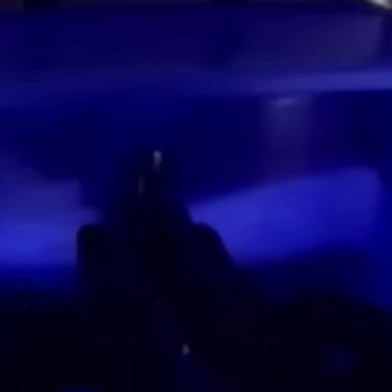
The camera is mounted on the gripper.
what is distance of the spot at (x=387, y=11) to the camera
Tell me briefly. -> The distance between the lens and the spot at (x=387, y=11) is 181 millimetres.
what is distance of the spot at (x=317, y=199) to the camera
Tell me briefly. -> The distance between the lens and the spot at (x=317, y=199) is 203 millimetres.
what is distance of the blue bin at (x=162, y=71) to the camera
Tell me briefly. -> The distance between the lens and the blue bin at (x=162, y=71) is 111 millimetres.
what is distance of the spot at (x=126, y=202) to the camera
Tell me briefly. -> The distance between the lens and the spot at (x=126, y=202) is 196 millimetres.
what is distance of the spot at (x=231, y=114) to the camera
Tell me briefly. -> The distance between the lens and the spot at (x=231, y=114) is 188 millimetres.
